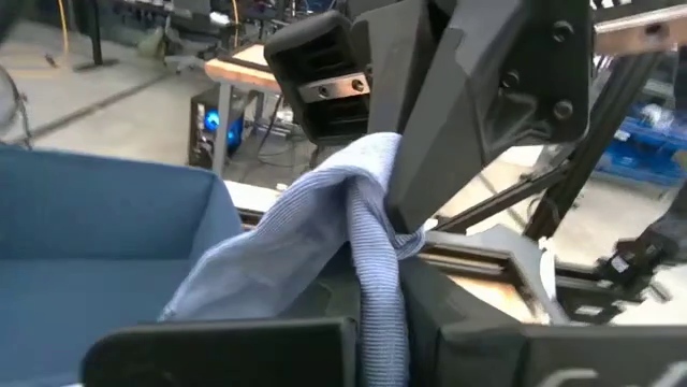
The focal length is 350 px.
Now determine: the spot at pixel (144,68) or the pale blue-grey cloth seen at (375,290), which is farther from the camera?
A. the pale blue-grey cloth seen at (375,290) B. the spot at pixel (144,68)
B
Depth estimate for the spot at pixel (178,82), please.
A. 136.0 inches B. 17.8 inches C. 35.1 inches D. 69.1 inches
A
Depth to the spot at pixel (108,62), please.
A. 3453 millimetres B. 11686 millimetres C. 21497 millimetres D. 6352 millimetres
A
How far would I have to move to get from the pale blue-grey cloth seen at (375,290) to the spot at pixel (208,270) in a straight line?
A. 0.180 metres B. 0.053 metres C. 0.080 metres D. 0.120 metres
B
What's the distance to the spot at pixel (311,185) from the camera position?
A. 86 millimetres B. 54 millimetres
A
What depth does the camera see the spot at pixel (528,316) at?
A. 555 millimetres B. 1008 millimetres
A
